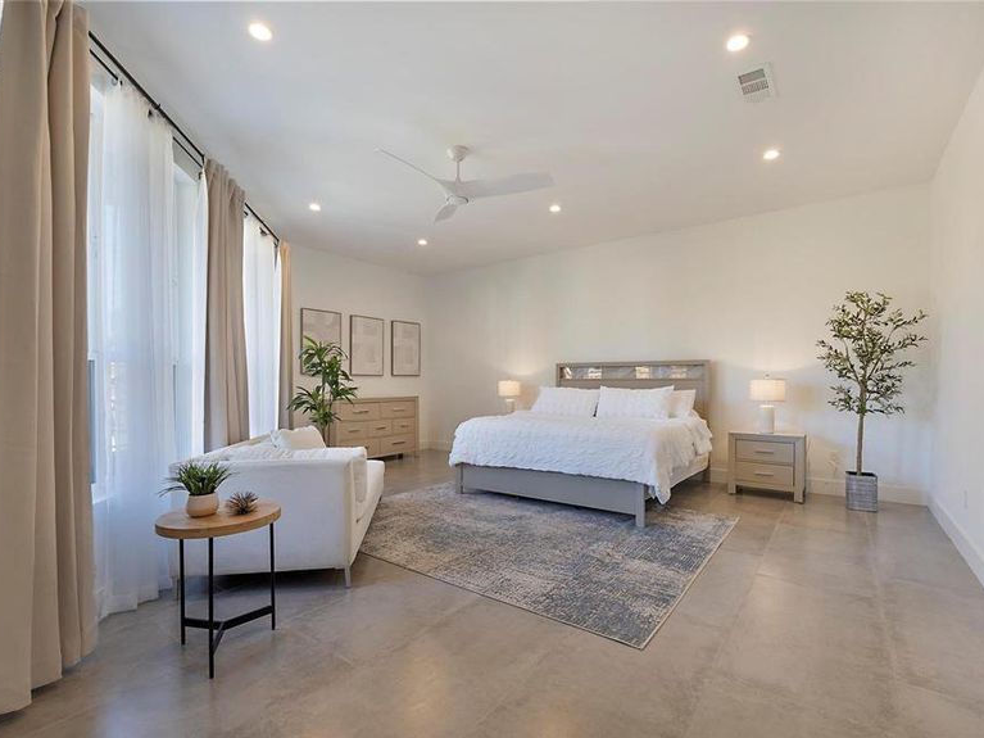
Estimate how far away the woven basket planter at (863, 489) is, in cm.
419.9
